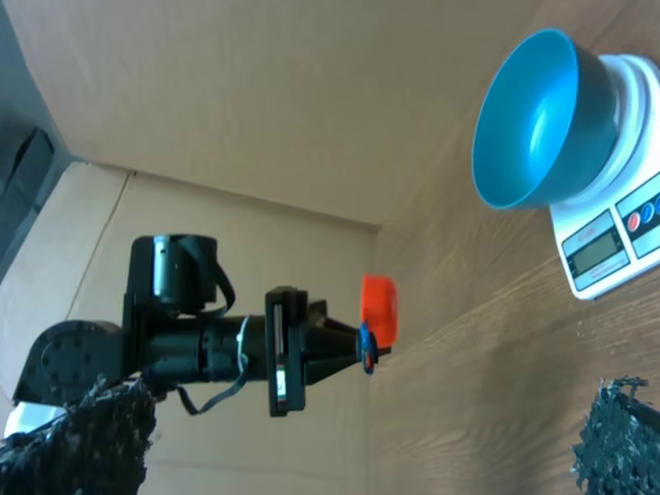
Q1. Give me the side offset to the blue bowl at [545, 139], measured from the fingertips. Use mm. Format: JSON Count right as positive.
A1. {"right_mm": 180}

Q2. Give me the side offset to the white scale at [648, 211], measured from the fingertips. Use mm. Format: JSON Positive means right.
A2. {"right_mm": 223}

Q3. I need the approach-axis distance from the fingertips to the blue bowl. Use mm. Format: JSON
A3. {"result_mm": 411}

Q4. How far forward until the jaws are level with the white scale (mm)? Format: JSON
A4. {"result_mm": 273}

